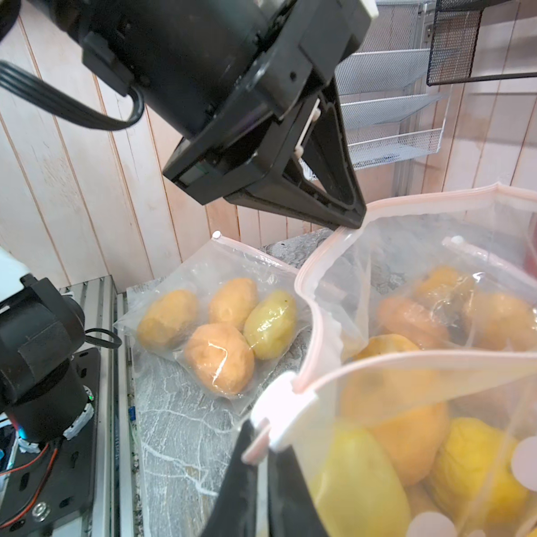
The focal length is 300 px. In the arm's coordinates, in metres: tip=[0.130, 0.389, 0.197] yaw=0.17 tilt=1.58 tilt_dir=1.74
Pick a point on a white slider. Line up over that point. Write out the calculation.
White slider: pixel (283, 407)
Spot straight below the gripper: (266, 436)
Gap right in the picture ≈ 0.006 m
Gap up in the picture ≈ -0.005 m (measured in the arm's xy plane; from this camera angle, the point appears above the landing spot)
Picture right, in the arm's axes = (cos(yaw), sin(yaw)) = (cos(0.17), sin(0.17)) = (0.986, 0.169)
Picture up, in the arm's axes = (-sin(yaw), cos(yaw)) = (-0.169, 0.986)
Move = gap right × picture right + gap up × picture up = 0.006 × (0.986, 0.169) + (-0.005) × (-0.169, 0.986) = (0.007, -0.004) m
Goal = tip + move = (0.130, 0.389) + (0.007, -0.004) = (0.137, 0.385) m
Length of the move = √(0.007² + (-0.004)²) = 0.008 m
Lined up to begin with (within 0.02 m)? 0.008 < 0.02, so yes
